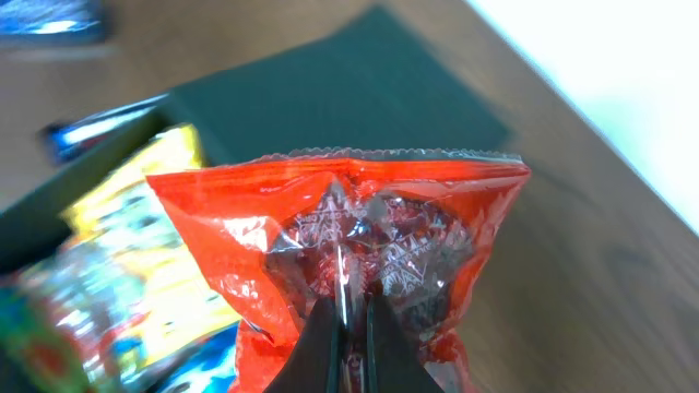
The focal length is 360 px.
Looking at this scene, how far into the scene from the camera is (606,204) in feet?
1.174

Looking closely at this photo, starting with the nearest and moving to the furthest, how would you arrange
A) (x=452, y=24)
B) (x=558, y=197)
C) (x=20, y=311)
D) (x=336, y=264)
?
(x=336, y=264) < (x=20, y=311) < (x=558, y=197) < (x=452, y=24)

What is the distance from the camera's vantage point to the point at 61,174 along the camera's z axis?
222mm

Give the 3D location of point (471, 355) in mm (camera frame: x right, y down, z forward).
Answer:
(109, 140, 307)

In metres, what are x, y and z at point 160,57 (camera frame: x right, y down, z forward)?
(-0.174, -0.128, 0.329)

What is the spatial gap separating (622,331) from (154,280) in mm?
407

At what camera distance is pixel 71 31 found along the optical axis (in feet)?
1.007

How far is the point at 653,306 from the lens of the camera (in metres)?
0.340

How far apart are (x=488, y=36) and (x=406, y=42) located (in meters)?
0.095

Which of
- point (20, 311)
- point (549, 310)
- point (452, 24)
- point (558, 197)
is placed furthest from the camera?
point (452, 24)

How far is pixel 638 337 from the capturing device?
331mm

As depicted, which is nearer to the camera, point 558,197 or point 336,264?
point 336,264

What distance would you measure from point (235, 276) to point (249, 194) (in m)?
0.024

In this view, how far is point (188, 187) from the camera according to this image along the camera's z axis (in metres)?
0.095

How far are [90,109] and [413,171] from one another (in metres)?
0.333

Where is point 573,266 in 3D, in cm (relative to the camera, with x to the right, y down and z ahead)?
(21.9, 7.0, 33.8)

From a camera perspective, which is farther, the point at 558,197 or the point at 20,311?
the point at 558,197

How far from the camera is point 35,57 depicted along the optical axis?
313 mm

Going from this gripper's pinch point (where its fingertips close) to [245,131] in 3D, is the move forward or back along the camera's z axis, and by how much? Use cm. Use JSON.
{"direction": "forward", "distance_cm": 16.2}

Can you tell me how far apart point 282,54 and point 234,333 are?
0.838ft

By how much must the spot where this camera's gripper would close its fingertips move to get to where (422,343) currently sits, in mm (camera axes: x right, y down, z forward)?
(21, 5, 0)

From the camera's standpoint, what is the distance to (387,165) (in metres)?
0.093

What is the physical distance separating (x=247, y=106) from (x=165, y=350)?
18.3cm

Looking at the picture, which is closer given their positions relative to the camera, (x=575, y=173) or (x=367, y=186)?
(x=367, y=186)

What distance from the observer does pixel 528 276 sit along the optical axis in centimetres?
33.0

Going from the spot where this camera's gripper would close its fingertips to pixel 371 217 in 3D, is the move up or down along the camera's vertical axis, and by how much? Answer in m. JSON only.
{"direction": "up", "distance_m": 0.029}

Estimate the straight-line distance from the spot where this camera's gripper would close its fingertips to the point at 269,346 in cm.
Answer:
2.3
